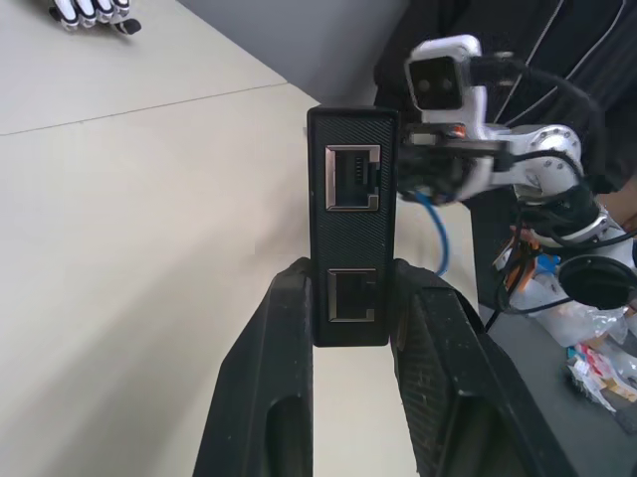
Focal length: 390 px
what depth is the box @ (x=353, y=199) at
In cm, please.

9.0 centimeters.

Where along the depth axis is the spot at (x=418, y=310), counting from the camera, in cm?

7.3 centimeters.

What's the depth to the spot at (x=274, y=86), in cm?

67.6 centimeters.

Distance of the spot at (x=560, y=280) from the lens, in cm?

40.2 centimeters.

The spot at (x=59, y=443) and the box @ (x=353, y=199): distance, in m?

0.151 meters.

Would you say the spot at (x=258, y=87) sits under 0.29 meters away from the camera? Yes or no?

No.

